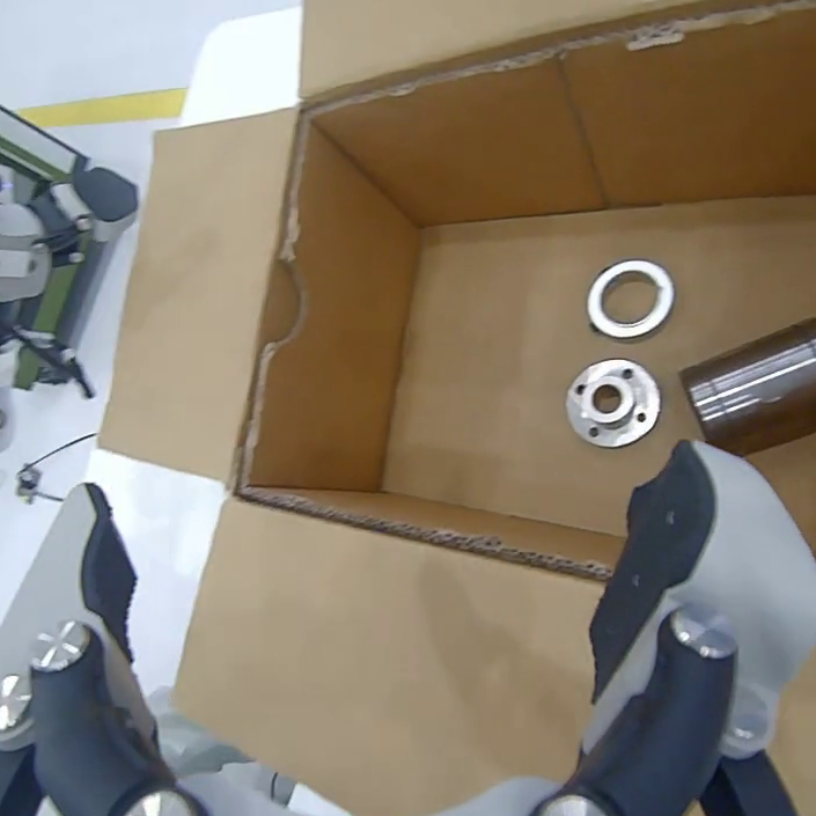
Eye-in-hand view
Q: Judging by the image, how wide do you think the round metal flange at [611, 399] is? Answer in mm.
A: 59
Q: The round metal flange at [611, 399] — depth? Answer in mm.
A: 359
